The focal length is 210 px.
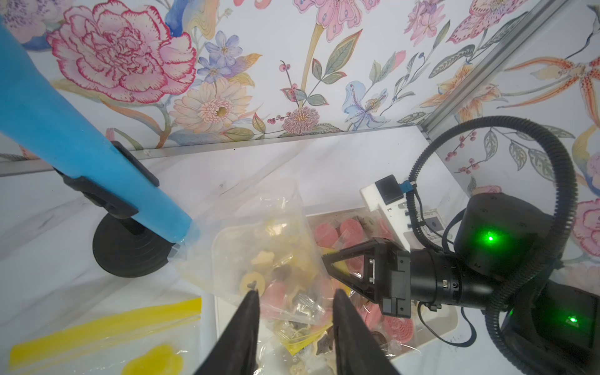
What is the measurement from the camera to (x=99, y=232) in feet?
0.944

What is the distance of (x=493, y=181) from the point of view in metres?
0.571

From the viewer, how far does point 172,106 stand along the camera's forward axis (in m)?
0.350

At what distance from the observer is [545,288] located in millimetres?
183

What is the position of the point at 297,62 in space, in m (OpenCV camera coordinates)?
(0.000, -0.194, 0.361)

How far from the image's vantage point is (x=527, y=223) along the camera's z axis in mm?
180

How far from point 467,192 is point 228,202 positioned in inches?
26.97

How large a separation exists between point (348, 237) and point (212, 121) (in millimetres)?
322

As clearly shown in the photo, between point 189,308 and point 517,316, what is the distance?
356mm

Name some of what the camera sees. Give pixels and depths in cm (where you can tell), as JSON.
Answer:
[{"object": "clear ziploc bag", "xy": [260, 233]}, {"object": "tray", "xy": [224, 341], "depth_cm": 6.6}, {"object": "blue tube", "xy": [81, 146], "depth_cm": 13.8}]

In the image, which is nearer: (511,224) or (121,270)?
(511,224)

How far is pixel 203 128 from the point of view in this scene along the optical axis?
0.410m

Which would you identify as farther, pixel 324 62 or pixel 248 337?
pixel 324 62

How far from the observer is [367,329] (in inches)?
2.79

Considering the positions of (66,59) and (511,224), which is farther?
(66,59)

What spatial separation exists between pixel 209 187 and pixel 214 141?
11.4cm

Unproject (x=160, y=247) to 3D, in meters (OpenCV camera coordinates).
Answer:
(-0.197, 0.087, 0.302)

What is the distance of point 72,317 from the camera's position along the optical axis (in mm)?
253
